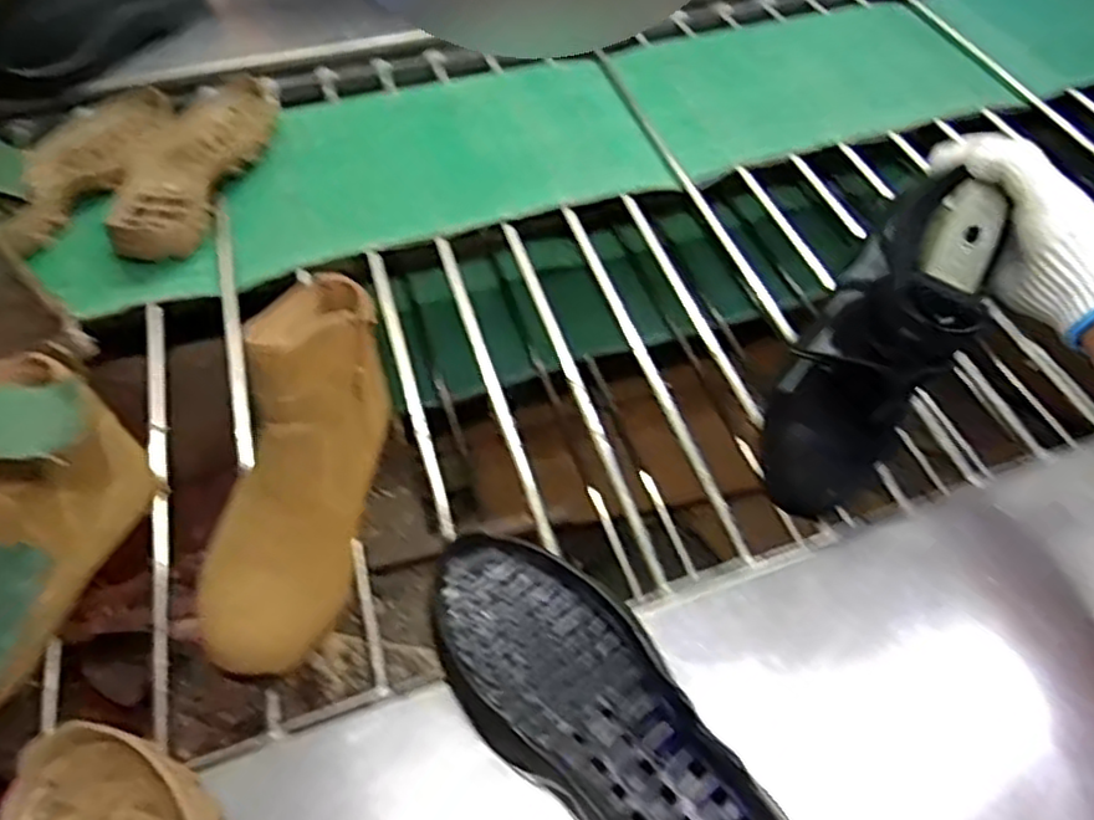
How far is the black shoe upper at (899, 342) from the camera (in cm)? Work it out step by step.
Endpoints: (992, 184), (772, 502)
Physical span ≈ 27.1 cm
Span in the image = sqrt((992 - 772)^2 + (502 - 184)^2) = 387 px
Focal length ≈ 790 px
Depth = focal length * physical span / span in the image = 790 * 27.1 / 387 = 55.3 cm
